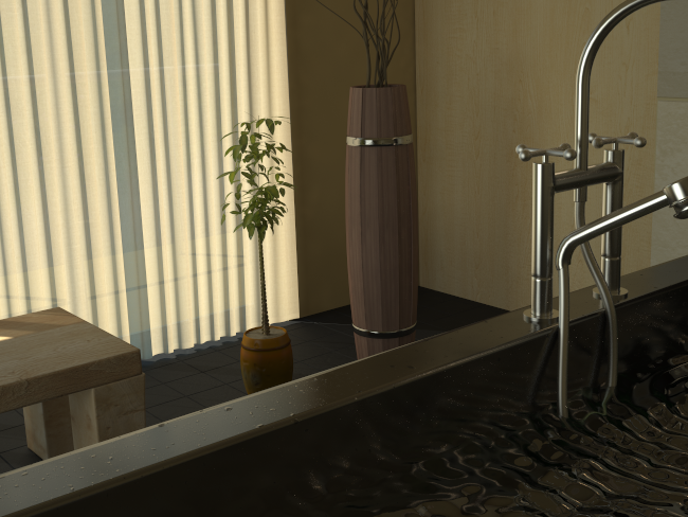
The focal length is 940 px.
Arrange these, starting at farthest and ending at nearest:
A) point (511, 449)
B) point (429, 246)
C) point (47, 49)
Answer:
point (429, 246) → point (47, 49) → point (511, 449)

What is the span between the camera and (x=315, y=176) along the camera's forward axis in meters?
3.80

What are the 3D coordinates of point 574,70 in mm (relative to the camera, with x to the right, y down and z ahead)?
(837, -684, 3405)

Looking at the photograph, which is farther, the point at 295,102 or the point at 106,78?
the point at 295,102

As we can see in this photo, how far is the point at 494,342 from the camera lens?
126 centimetres

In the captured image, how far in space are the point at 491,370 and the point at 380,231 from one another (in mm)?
1797

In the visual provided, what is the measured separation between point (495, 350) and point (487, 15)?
2681mm

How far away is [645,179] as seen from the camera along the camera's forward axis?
10.7 ft

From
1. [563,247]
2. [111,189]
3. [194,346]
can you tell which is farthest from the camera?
[194,346]

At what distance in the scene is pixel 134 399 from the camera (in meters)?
2.36

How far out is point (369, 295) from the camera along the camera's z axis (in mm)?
3097

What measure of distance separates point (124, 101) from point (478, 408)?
2273 mm

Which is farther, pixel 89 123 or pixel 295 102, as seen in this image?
pixel 295 102

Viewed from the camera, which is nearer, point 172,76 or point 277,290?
point 172,76

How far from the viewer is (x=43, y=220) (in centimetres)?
308

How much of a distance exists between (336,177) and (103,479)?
118 inches

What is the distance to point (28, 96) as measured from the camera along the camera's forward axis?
118 inches

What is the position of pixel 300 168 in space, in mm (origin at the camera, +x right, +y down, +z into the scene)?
(-176, -358, 3747)

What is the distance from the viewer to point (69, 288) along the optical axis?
318 centimetres

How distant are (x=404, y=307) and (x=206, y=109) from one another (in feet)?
3.34

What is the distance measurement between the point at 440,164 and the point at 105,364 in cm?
211

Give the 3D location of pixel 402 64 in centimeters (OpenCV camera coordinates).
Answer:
(25, -83, 400)

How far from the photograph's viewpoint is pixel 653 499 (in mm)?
1076
